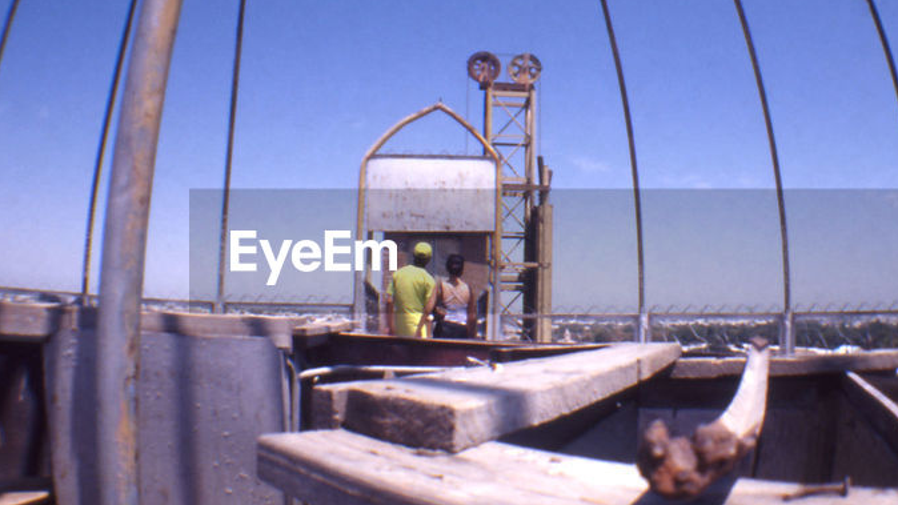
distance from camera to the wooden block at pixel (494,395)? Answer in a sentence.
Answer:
I'd say 117.3 centimeters.
